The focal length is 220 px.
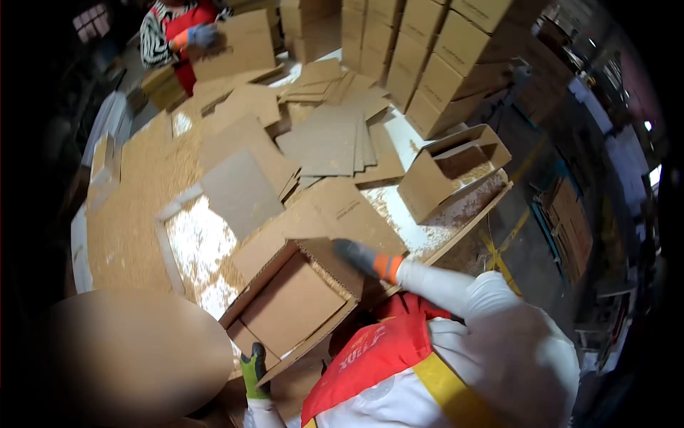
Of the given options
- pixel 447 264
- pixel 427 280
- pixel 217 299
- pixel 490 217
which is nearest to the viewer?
pixel 427 280

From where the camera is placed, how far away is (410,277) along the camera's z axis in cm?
40.8

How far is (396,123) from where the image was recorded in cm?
80.6

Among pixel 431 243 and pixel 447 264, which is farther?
pixel 447 264

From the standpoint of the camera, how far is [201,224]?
64.9 centimetres

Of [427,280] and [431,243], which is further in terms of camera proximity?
[431,243]

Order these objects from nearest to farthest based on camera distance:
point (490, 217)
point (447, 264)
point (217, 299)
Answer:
1. point (217, 299)
2. point (447, 264)
3. point (490, 217)

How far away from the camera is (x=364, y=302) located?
1.873 feet

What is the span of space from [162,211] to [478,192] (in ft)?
3.894

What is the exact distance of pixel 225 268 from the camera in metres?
0.596

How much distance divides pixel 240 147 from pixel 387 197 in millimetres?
498

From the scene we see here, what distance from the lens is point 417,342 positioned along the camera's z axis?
0.709 feet

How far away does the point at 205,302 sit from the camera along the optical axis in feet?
1.853

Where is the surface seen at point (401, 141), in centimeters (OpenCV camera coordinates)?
(22.0, -25.1, 78.2)

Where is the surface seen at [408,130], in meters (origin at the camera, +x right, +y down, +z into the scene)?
(0.262, -0.307, 0.808)

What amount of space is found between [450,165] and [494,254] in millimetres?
1461

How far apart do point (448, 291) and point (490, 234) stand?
169.2 centimetres

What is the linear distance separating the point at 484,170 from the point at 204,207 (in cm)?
95.7

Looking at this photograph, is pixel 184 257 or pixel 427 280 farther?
pixel 184 257

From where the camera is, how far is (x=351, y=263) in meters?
0.420

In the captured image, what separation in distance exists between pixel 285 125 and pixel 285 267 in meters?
0.599

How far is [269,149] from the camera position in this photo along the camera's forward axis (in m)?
0.653

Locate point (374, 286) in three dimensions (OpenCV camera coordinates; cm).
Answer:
(8.7, 22.0, 58.1)
